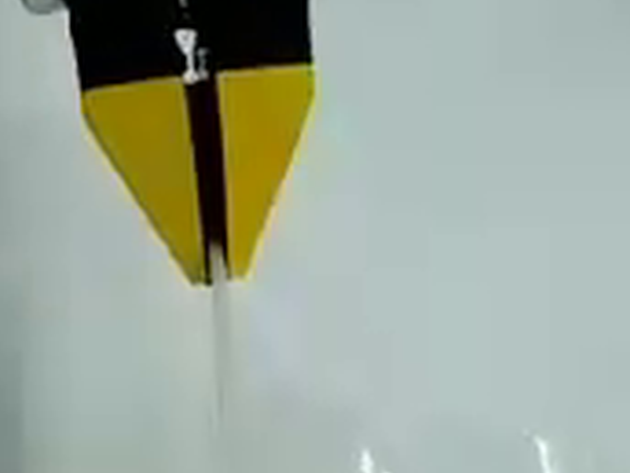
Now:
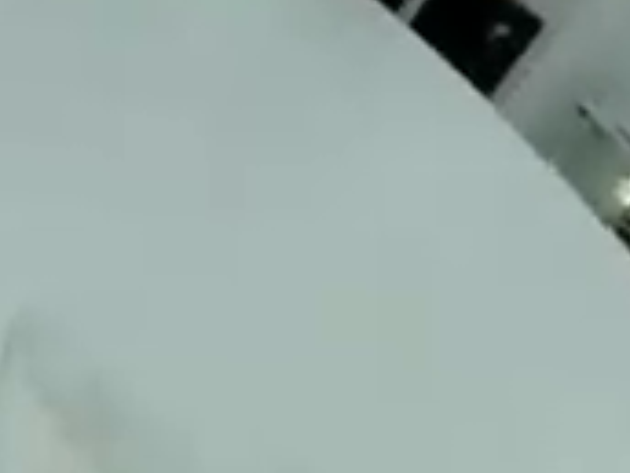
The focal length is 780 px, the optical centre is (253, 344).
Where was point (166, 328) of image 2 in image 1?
[478, 207]
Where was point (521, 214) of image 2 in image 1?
out of view
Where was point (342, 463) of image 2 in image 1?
out of view
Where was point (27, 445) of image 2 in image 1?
[356, 291]
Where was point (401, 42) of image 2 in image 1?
out of view
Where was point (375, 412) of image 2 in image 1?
out of view
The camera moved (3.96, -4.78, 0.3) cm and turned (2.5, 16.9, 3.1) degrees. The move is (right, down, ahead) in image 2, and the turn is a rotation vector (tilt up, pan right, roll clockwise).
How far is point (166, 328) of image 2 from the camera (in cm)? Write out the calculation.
In image 1: (478, 207)
Lens distortion: too large to triangulate
Depth ≈ 39.9 cm
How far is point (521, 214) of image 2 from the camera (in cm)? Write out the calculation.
In image 1: out of view, so can't triangulate
Depth ≈ 92.2 cm
